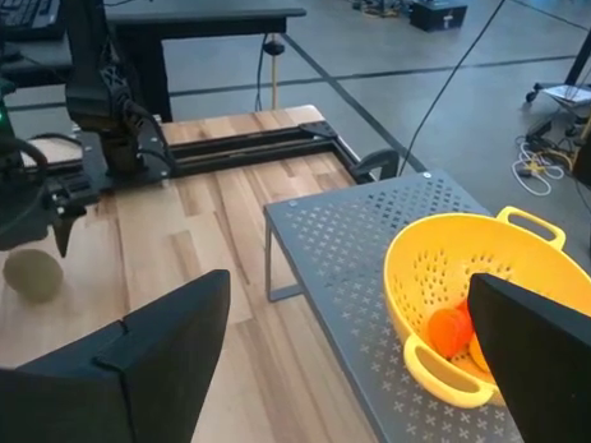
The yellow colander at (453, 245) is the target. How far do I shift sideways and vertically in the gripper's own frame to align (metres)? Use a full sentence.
To center the yellow colander at (453, 245) on the tool axis, the gripper moves 0.102 metres right and 0.088 metres down.
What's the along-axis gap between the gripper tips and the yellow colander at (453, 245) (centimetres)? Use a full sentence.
The gripper's remaining advance to be level with the yellow colander at (453, 245) is 21.9 centimetres.
